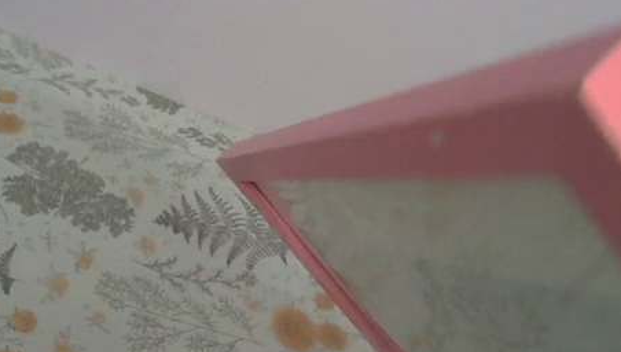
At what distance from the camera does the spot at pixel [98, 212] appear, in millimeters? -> ~517 mm
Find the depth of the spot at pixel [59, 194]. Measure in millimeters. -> ~506 mm
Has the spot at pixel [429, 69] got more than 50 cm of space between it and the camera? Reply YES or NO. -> YES
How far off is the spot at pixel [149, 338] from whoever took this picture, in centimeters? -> ~45.7 cm
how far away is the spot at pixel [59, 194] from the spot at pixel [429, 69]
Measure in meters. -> ~0.408 m
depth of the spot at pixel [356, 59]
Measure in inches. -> ~26.0 in
